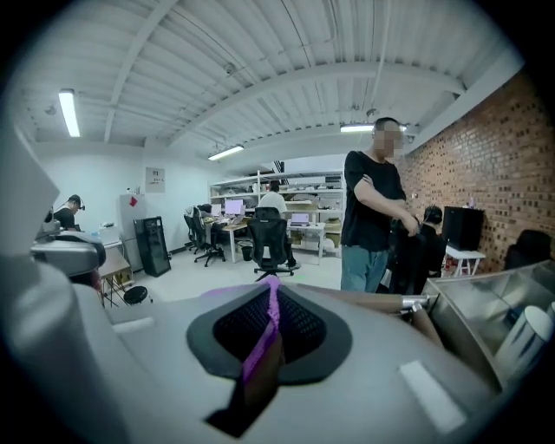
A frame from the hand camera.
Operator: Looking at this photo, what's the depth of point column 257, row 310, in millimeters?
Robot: 88 mm.
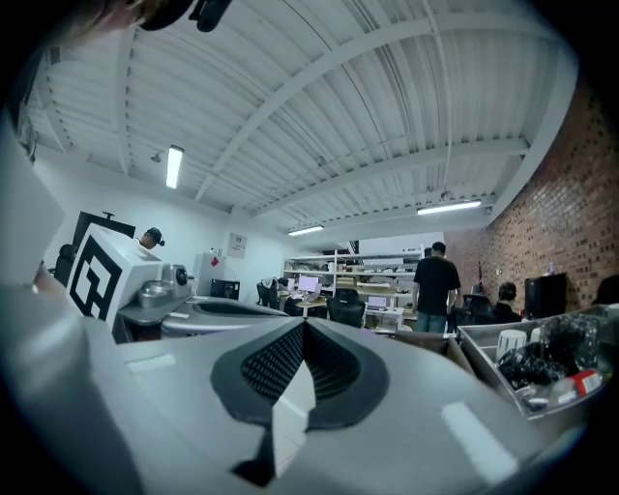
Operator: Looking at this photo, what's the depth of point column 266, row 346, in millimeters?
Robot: 69 mm.
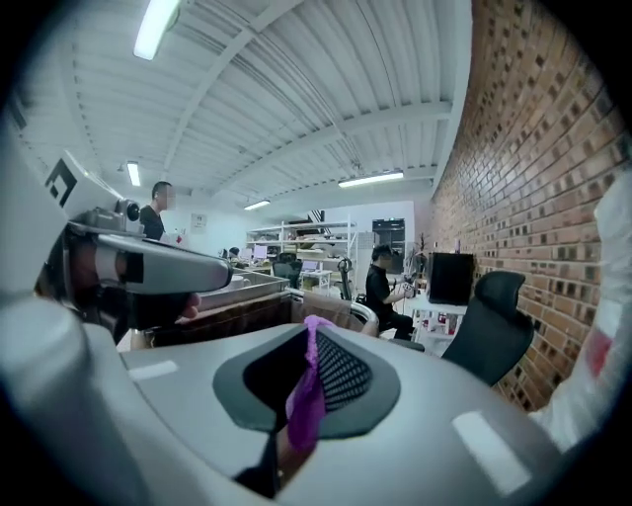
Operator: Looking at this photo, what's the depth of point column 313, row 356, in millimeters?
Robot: 94 mm.
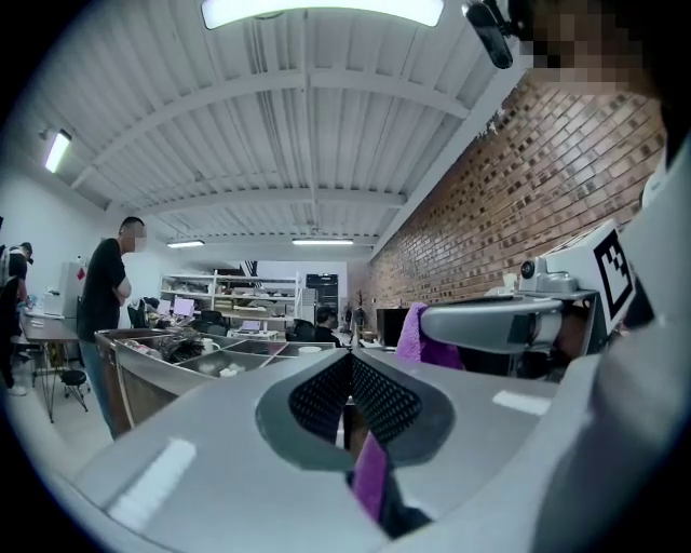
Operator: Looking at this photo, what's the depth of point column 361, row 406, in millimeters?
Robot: 83 mm.
